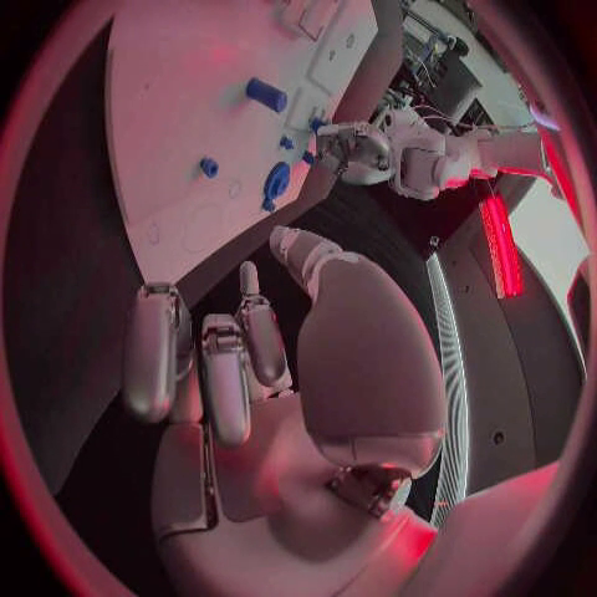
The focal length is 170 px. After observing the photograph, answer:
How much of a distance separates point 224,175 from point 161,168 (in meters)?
0.086

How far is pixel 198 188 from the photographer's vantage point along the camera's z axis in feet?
0.462

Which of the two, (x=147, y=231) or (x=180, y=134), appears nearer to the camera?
(x=180, y=134)

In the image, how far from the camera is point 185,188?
12.4 cm

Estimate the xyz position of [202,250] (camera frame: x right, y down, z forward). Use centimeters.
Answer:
(-13.0, -5.4, 21.7)

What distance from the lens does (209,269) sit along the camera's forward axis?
0.901 feet

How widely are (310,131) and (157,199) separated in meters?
0.269

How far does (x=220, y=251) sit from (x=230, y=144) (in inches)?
6.47

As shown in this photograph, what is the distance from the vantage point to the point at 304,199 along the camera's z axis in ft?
1.667

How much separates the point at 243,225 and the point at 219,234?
0.193ft

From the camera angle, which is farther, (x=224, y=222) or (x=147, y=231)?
(x=224, y=222)

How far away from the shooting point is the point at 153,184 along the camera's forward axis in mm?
91

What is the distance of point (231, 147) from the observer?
0.143m

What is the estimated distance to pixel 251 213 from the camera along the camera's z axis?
11.06 inches

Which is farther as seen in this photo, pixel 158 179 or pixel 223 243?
pixel 223 243

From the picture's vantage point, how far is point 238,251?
0.339m

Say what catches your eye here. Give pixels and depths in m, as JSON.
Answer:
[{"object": "knob", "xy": [275, 183], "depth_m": 0.263}]

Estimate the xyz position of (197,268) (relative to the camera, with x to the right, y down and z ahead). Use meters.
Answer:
(-0.150, -0.037, 0.237)
